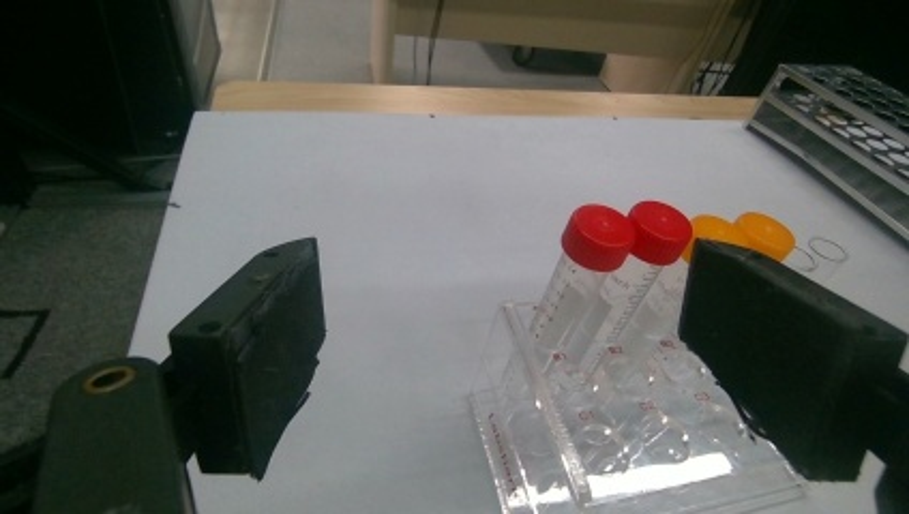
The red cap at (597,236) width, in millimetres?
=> 20 millimetres.
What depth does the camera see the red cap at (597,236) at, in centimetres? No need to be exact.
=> 14 centimetres.
